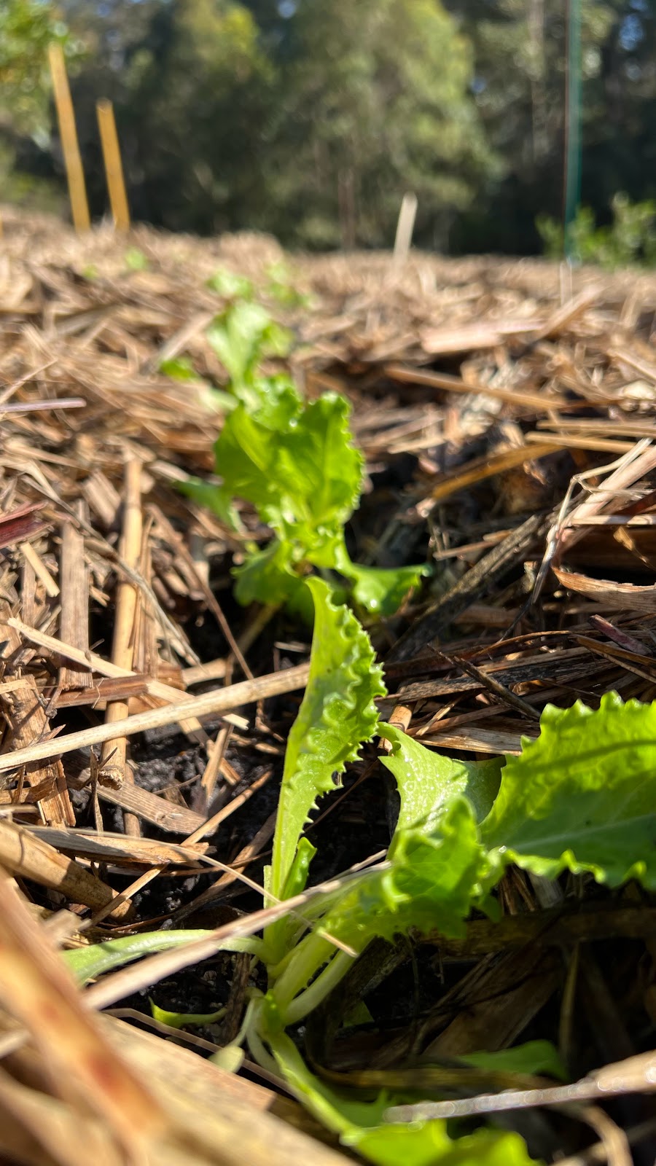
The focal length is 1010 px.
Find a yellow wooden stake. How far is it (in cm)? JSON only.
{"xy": [69, 140], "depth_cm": 215.1}
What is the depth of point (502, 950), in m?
0.345
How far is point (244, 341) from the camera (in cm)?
63.9
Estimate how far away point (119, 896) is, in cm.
37.5
